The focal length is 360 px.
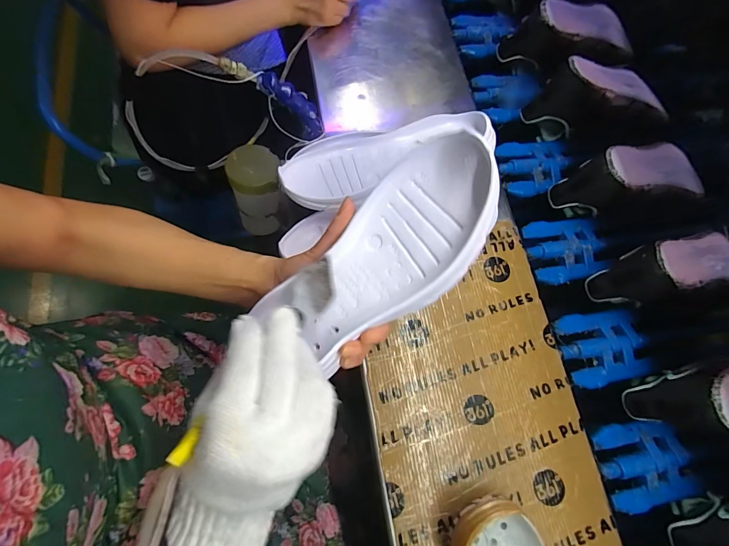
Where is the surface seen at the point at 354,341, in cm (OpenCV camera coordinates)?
(-0.7, 5.4, 28.6)

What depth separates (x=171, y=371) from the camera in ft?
1.30

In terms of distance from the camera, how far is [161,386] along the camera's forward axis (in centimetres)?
37.4

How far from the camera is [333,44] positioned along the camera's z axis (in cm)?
58.3

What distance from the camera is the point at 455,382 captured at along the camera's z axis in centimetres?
41.2

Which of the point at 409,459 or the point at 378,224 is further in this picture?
the point at 409,459

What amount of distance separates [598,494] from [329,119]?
0.60 m

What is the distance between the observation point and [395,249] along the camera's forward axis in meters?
0.30

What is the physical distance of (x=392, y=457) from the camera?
384 millimetres

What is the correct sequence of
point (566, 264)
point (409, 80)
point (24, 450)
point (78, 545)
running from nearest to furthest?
point (24, 450)
point (78, 545)
point (566, 264)
point (409, 80)

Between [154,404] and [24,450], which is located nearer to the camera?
[24,450]

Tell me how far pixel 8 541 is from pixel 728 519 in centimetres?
58.5

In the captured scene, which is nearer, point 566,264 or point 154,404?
point 154,404

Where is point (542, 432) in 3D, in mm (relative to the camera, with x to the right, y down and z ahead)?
(197, 176, 402)

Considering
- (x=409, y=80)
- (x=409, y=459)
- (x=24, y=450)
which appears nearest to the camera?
(x=24, y=450)

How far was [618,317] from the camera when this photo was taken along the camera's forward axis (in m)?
0.49

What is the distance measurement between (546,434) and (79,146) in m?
0.91

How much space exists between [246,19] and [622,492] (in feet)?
2.60

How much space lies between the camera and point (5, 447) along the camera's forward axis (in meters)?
0.18

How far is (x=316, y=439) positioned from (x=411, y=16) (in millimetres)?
654

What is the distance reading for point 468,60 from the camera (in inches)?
25.04

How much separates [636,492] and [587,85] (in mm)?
519

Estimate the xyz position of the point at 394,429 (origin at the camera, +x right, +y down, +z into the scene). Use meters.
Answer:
(0.033, 0.169, 0.393)
